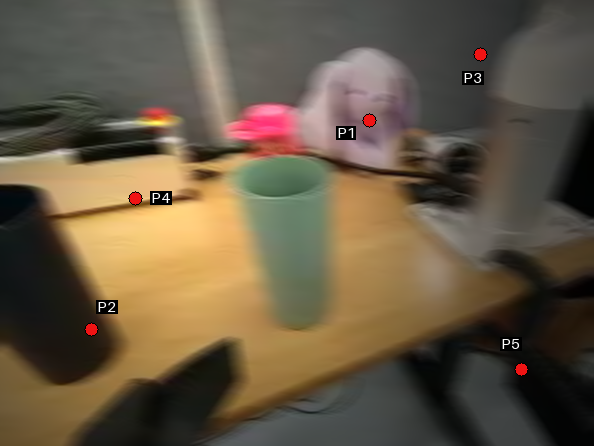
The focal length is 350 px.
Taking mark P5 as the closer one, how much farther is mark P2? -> 201 millimetres
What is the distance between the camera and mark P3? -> 899 millimetres
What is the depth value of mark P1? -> 646 millimetres
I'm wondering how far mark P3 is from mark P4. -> 878 millimetres
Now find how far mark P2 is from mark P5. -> 349 millimetres
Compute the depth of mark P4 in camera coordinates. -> 619 millimetres
